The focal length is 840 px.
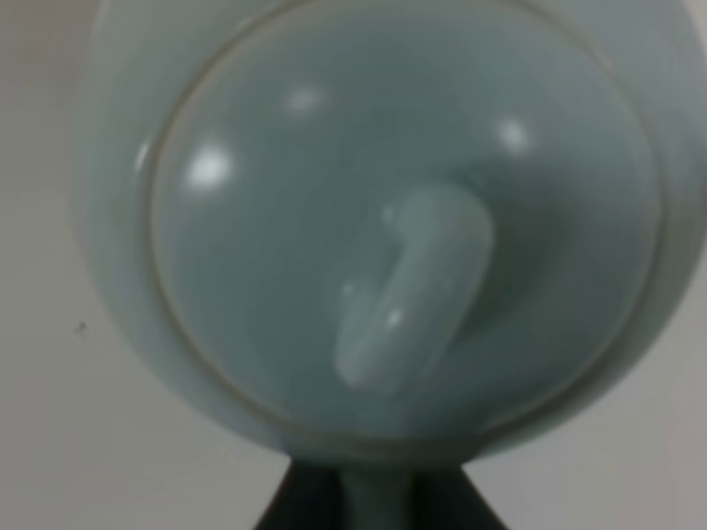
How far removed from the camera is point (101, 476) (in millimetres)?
299

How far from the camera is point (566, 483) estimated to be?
31.1cm

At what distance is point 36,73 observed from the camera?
28.0 cm

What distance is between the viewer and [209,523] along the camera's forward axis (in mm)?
301

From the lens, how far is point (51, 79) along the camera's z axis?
11.04 inches

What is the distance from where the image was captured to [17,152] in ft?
0.924

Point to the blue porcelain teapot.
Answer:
(392, 195)

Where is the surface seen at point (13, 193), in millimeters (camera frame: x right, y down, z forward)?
(-114, -24, 282)

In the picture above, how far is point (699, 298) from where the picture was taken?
0.311 m

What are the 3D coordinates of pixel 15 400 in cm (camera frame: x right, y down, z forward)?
(-11.6, 4.7, 29.1)

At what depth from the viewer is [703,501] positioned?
0.318m

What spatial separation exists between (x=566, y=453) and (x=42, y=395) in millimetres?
188

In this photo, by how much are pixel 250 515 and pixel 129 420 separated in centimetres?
5.5

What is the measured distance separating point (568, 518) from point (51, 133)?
8.97 inches

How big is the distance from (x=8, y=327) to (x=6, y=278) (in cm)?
1.7
